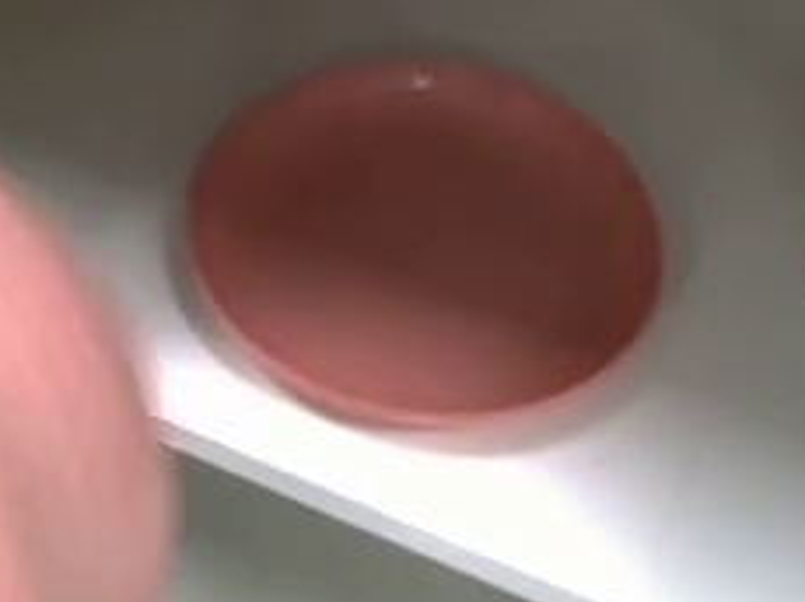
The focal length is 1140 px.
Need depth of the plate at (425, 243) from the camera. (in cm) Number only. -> 37.7
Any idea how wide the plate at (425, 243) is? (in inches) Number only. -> 6.2
